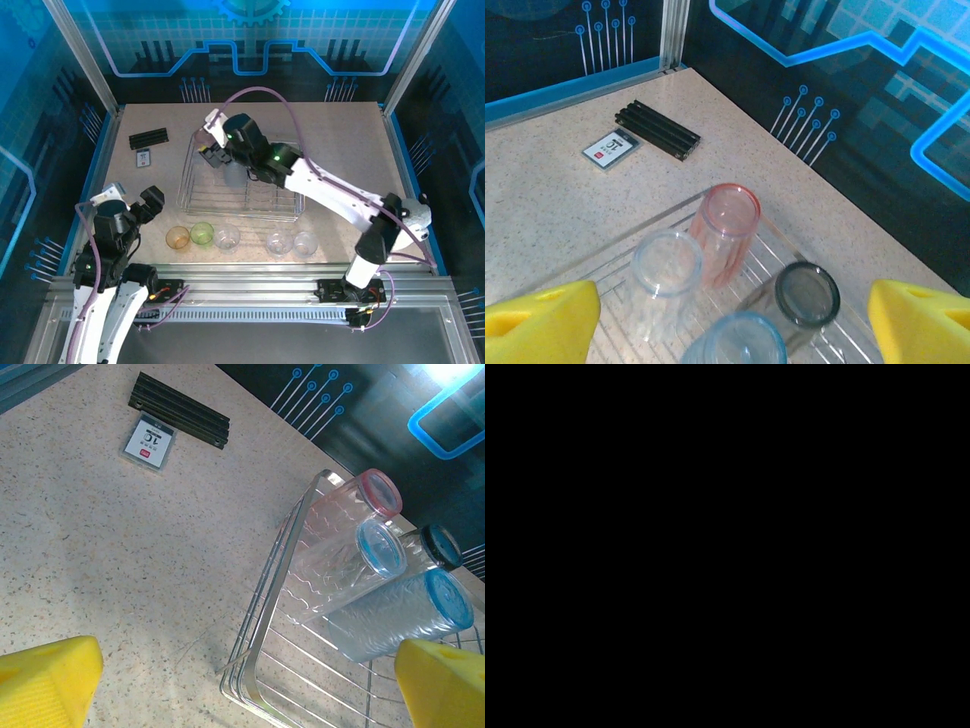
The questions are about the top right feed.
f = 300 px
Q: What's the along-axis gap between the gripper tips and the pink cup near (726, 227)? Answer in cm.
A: approximately 16.9 centimeters
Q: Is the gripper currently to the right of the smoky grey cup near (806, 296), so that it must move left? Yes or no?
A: no
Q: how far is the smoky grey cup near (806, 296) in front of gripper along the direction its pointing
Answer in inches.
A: approximately 4.8 inches
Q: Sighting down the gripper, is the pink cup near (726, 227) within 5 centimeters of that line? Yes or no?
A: no
